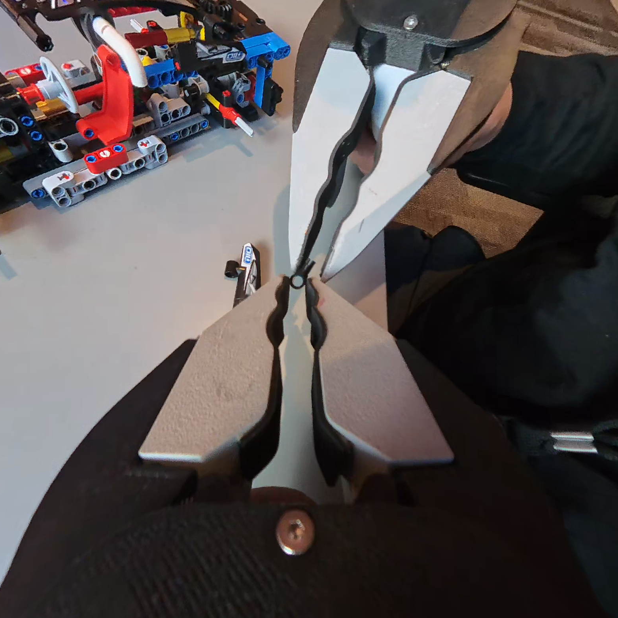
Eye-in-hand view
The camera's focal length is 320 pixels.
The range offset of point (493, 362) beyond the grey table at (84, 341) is 44 millimeters.
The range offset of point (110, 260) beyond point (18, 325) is 24 millimeters.
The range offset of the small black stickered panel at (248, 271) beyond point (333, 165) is 39 millimeters.
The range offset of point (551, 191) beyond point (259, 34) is 60 millimeters.
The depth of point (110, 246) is 179 millimeters.
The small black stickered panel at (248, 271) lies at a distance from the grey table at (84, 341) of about 91 millimeters.
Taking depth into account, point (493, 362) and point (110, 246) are 238 millimeters apart.
